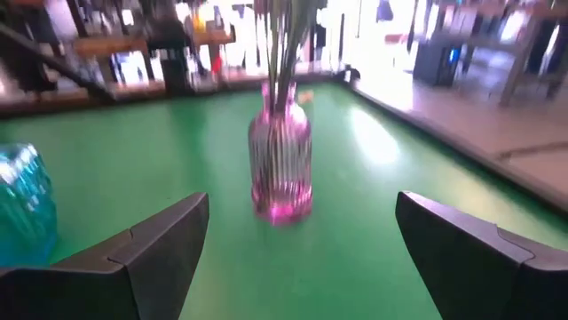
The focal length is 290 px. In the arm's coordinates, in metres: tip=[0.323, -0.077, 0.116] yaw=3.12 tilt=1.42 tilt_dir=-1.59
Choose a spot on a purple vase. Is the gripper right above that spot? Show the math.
Purple vase: pixel (279, 129)
Going straight down, the gripper lands: below the picture
Error right in the picture: about -0.015 m
Error up in the picture: about 0.153 m
Picture right, in the arm's axes = (cos(yaw), sin(yaw)) = (cos(3.12), sin(3.12)) = (-1.000, 0.022)
Picture up, in the arm's axes = (-sin(yaw), cos(yaw)) = (-0.022, -1.000)
Move = error right * picture right + error up * picture up = -0.015 * (-1.000, 0.022) + 0.153 * (-0.022, -1.000) = (0.012, -0.153) m
New position = tip + move = (0.323, -0.077) + (0.012, -0.153) = (0.335, -0.230) m
Length of the move = sqrt(0.012^2 + (-0.153)^2) = 0.153 m
Lined up (within 0.02 m)? 0.153 >= 0.02, so no
